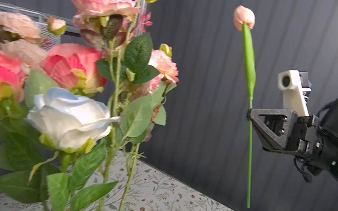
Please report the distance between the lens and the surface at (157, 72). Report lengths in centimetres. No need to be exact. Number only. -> 28
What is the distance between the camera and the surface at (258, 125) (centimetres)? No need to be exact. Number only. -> 33
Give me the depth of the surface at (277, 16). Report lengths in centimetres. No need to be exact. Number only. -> 67
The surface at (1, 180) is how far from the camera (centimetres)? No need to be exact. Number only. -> 26
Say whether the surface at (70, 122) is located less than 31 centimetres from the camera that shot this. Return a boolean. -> true
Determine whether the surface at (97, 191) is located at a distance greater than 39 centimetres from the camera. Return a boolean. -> false
